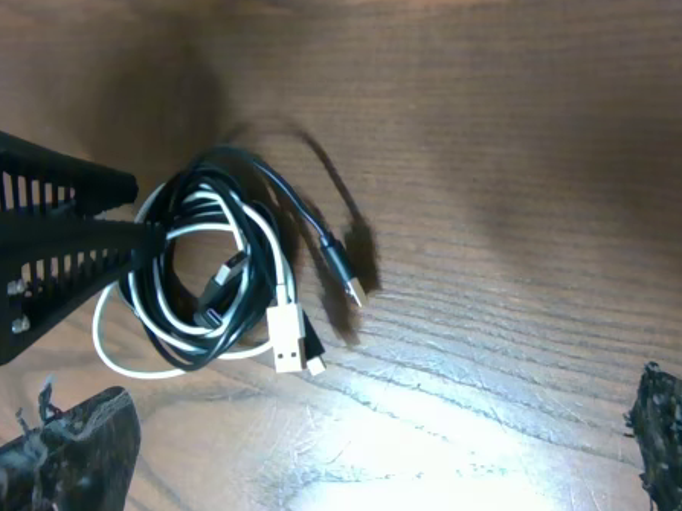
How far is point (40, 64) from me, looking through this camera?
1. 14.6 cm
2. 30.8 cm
2. 30.8 cm
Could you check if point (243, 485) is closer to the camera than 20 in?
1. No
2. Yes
2. Yes
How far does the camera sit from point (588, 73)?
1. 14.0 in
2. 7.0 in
2. 7.0 in
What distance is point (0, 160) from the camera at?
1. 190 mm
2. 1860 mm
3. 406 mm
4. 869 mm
1. 190 mm
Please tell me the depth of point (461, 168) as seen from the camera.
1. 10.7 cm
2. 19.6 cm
2. 19.6 cm
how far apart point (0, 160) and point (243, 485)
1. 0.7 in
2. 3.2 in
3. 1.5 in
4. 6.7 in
4. 6.7 in
